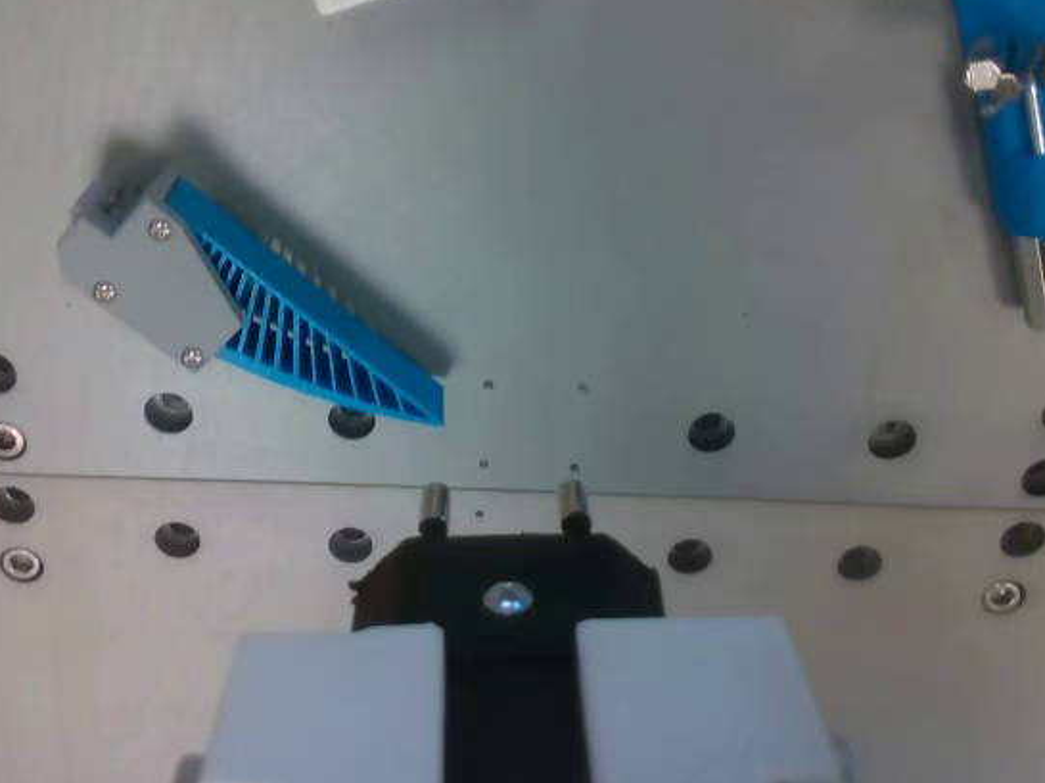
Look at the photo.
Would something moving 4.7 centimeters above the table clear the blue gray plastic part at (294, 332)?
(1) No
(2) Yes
2
